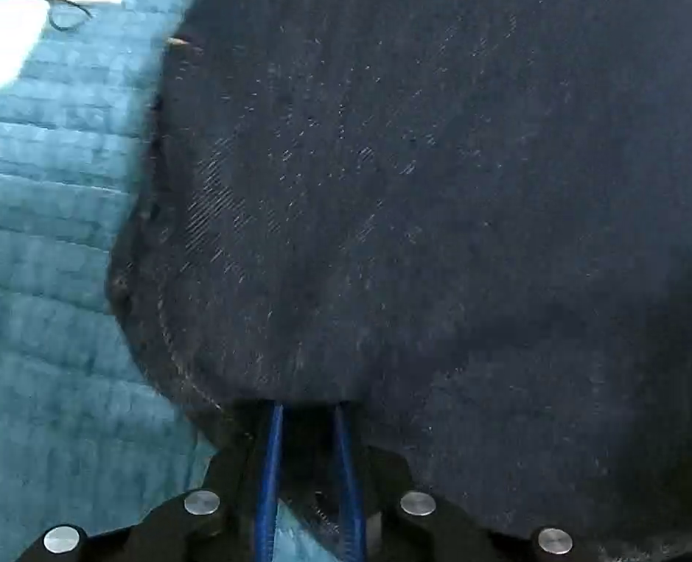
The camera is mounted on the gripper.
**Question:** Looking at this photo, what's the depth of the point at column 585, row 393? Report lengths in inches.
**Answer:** Around 5.8 in.

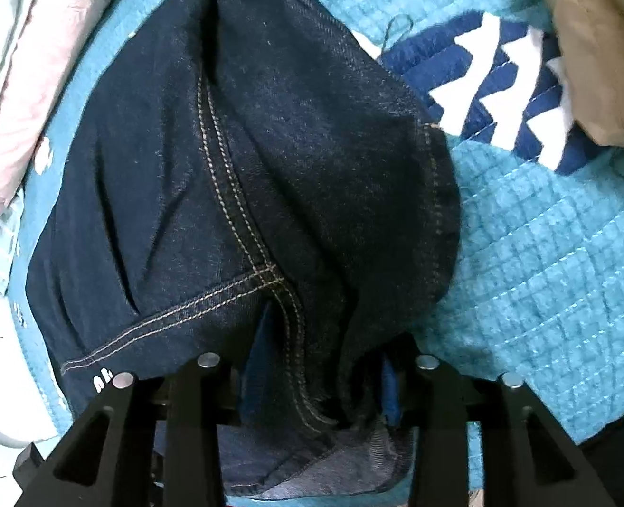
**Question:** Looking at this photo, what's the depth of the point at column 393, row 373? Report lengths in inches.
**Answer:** Around 3.1 in.

